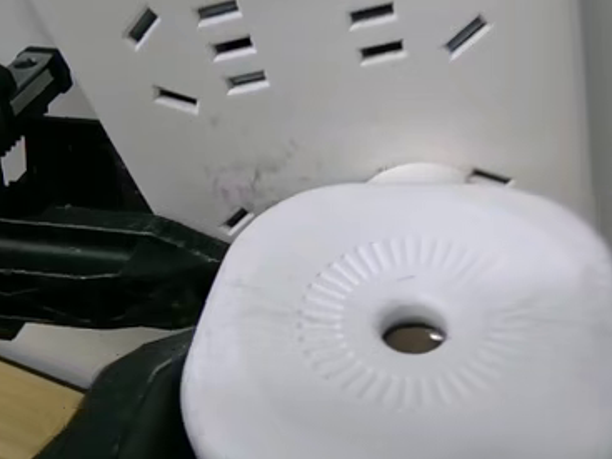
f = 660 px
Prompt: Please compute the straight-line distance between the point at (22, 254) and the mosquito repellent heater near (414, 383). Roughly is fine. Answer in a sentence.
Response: They're about 95 millimetres apart.

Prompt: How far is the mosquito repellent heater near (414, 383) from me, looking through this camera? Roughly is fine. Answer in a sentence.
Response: It's about 73 millimetres away.

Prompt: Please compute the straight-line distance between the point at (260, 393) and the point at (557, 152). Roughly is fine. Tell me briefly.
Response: About 66 millimetres, straight-line.

